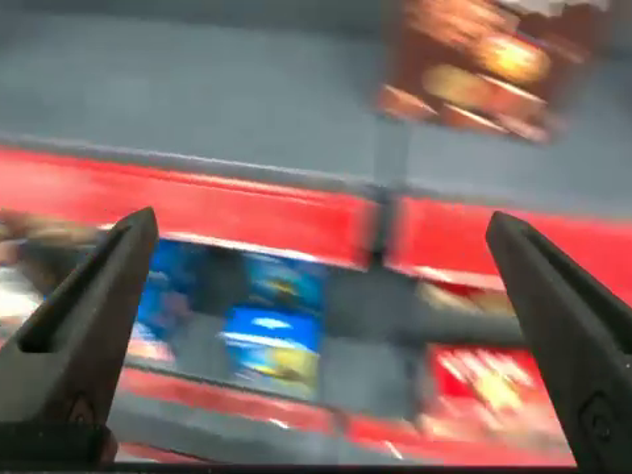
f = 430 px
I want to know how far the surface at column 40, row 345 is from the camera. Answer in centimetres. Approx. 7.7 cm.
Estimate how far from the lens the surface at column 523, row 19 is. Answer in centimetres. Approx. 19.7 cm.
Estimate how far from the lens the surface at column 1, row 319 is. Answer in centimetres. Approx. 48.8 cm.
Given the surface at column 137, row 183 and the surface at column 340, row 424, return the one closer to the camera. The surface at column 137, row 183.
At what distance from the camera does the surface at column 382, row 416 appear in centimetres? Approx. 48.5 cm.
